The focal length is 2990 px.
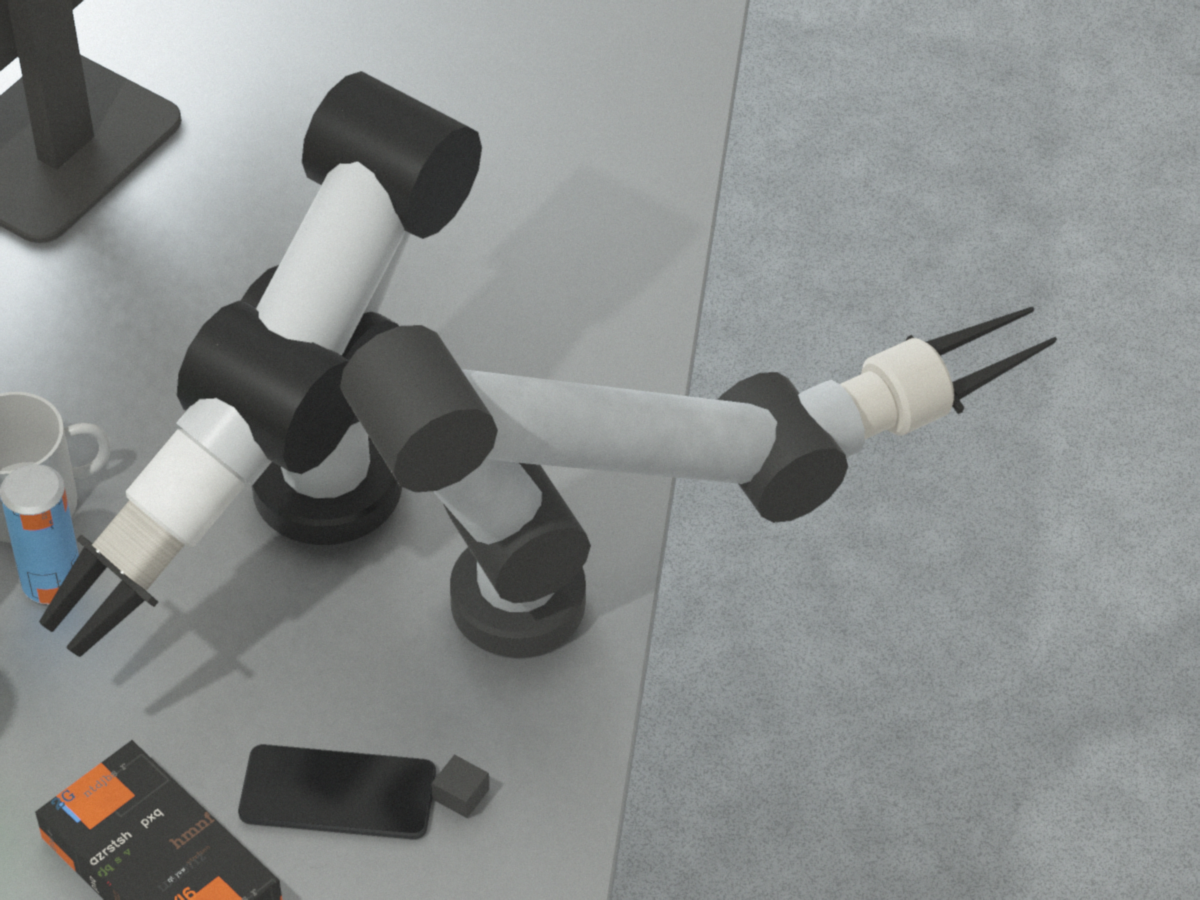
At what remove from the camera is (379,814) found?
2436 millimetres

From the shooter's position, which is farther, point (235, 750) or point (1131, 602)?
point (1131, 602)

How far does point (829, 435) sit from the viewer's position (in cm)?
255.3

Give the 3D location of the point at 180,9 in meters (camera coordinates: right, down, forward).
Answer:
(-0.427, -0.449, 3.049)

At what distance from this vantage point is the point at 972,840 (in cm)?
337.0

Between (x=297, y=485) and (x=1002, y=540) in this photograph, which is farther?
(x=1002, y=540)

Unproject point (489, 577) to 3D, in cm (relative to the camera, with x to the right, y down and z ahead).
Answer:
(-9.1, 10.5, 246.0)

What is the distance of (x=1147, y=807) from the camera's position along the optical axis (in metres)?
3.400

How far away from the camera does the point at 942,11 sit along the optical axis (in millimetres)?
4232

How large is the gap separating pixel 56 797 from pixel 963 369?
5.621 ft

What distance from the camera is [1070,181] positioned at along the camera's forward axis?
158.41 inches

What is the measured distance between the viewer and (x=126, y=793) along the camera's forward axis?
2.407 m

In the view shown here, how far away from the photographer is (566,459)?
7.857ft

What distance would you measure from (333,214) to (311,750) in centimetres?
44.3

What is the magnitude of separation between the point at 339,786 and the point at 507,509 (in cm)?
27.0

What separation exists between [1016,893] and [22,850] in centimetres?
131.0
